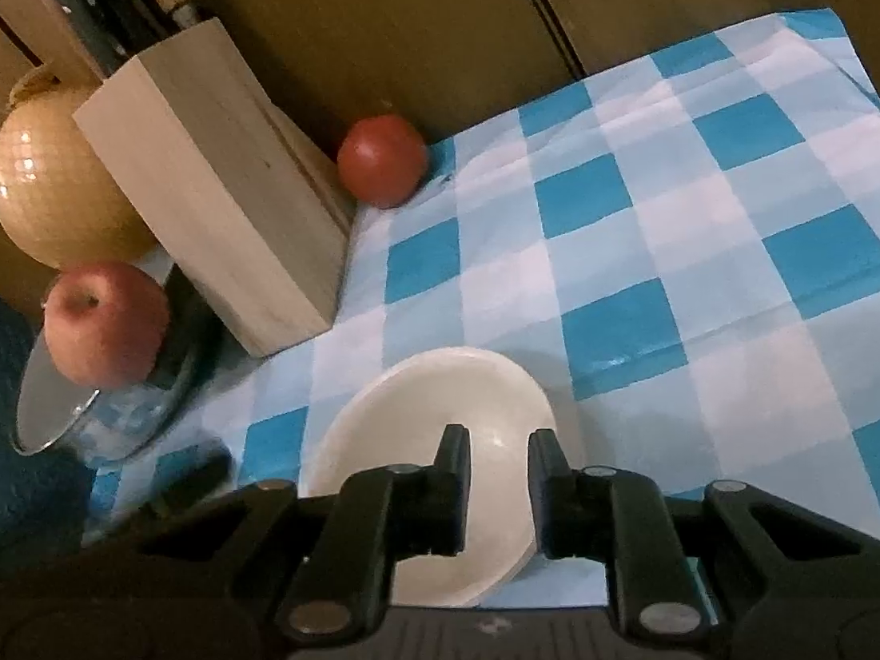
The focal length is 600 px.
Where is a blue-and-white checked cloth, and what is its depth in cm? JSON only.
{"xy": [734, 276], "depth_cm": 27.4}
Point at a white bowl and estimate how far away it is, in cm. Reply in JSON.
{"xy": [397, 417], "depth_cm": 24.8}
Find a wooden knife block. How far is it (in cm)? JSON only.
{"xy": [232, 189], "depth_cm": 32.9}
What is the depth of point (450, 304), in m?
0.35
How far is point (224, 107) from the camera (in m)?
0.34
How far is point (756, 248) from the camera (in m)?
0.28
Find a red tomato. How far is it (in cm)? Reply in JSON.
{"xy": [384, 157], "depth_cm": 41.0}
